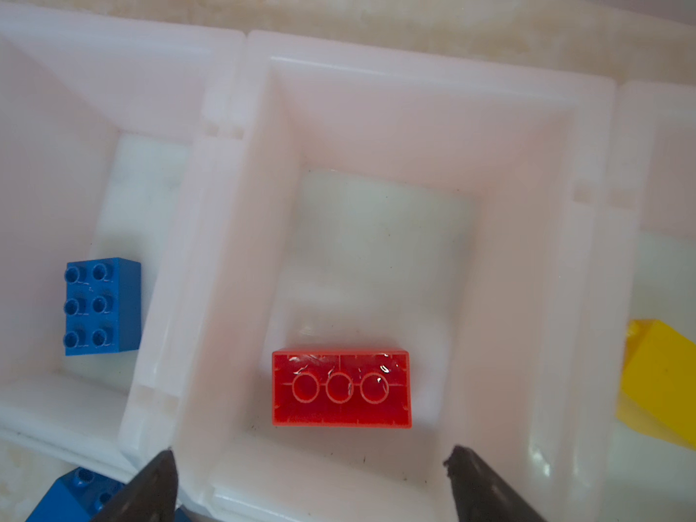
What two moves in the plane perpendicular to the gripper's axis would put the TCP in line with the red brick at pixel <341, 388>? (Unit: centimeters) 1.4 centimeters to the right and 2.0 centimeters down
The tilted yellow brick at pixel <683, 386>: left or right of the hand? right
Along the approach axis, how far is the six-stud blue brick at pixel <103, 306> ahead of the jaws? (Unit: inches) 3.4 inches
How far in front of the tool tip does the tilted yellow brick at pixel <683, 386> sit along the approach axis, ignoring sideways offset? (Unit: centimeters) 3.7 centimeters
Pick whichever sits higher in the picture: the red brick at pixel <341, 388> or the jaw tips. the red brick at pixel <341, 388>
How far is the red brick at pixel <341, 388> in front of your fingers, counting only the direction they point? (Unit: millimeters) 54 millimeters
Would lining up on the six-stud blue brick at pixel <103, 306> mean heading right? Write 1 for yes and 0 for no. 0
